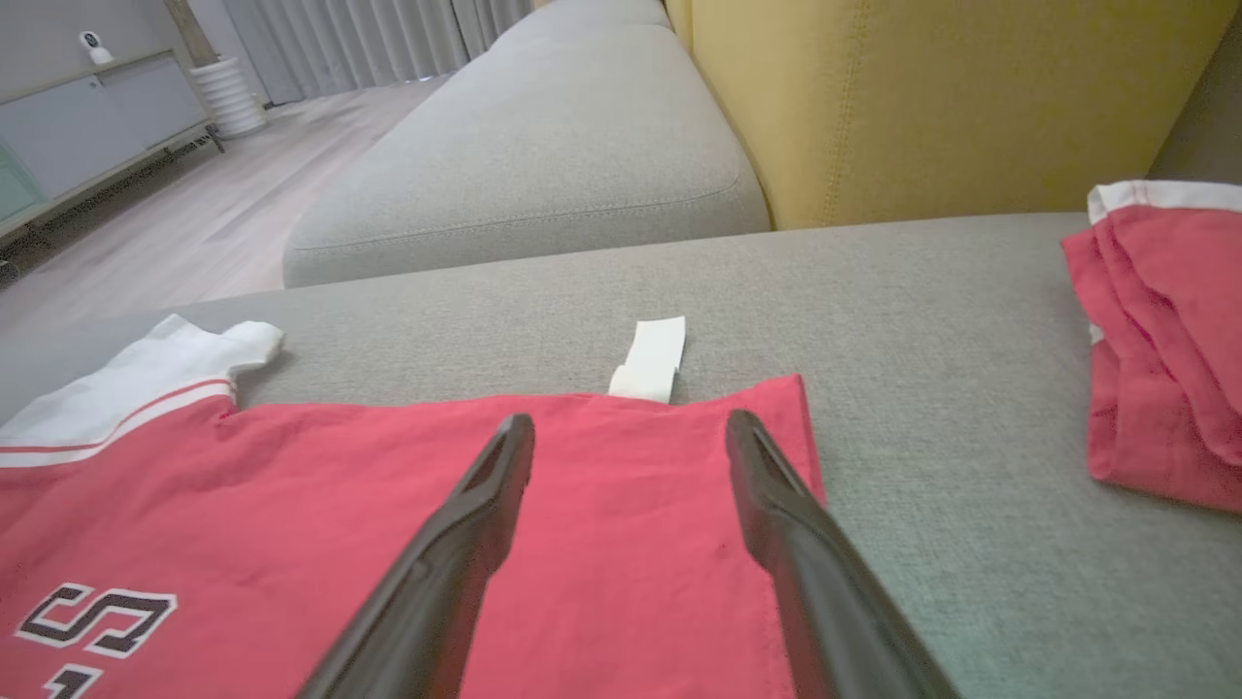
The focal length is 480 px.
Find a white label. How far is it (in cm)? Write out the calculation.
Pixel: (652, 358)
Opposite edges: (629, 350), (679, 365)
Size in the image = sqrt((679 - 629)^2 + (365 - 350)^2) = 52 px
Real size: about 2.6 cm
Depth = focal length * real size / size in the image = 480 * 2.6 / 52 = 24.0 cm
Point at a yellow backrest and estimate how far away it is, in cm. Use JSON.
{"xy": [922, 96], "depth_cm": 35.7}
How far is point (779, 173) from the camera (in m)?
0.499
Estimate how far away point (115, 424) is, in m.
0.247
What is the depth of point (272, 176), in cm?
200.5
